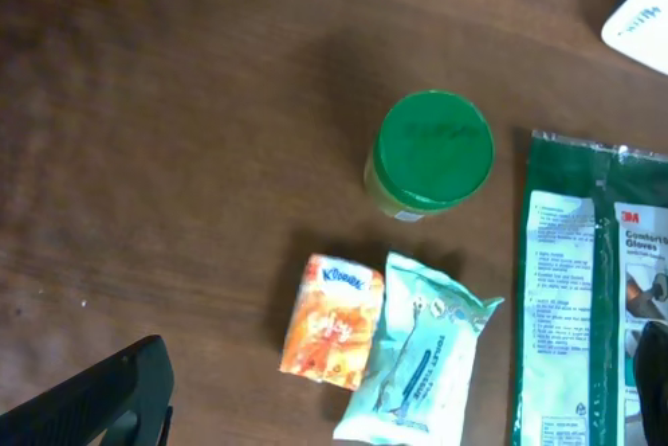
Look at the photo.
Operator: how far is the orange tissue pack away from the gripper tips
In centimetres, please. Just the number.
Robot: 18.5
